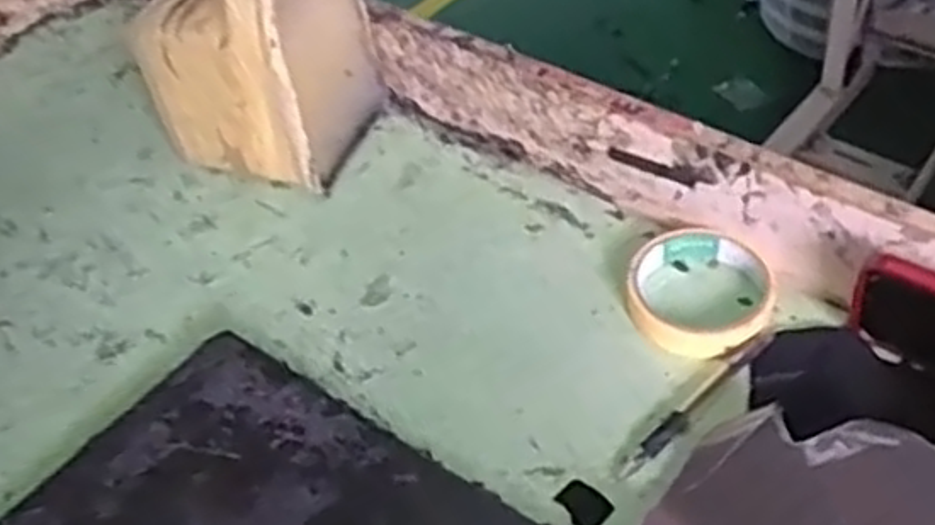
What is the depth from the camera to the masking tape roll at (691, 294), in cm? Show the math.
Edges: (625, 295), (775, 295)
True size across the line of sight ≈ 8.9 cm
Size in pixels = 775 - 625 = 150 px
Focal length ≈ 1070 px
Depth = focal length * true size / size in pixels = 1070 * 8.9 / 150 = 63.5 cm
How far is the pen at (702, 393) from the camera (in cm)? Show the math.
Edges: (619, 475), (771, 333)
True size across the line of sight ≈ 11.4 cm
Size in pixels = sqrt((771 - 619)^2 + (475 - 333)^2) = 208 px
Depth = focal length * true size / size in pixels = 1070 * 11.4 / 208 = 58.6 cm
